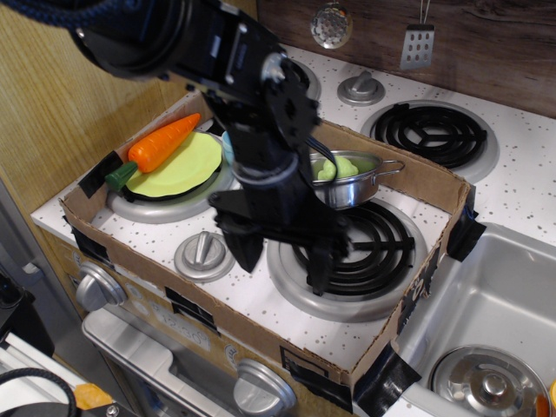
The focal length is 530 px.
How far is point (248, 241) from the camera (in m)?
0.381
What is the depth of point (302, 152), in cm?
33.3
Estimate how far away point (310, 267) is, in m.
0.352
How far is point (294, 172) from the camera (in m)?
0.327
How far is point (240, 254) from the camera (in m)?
0.378
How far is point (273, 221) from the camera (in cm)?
33.7
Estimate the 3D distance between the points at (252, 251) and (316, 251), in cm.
7.0
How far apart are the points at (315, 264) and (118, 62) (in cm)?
19.4
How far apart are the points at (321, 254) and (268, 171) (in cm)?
6.9
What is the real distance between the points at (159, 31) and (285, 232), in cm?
18.7
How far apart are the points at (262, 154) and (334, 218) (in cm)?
6.9
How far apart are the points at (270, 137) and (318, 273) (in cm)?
11.1
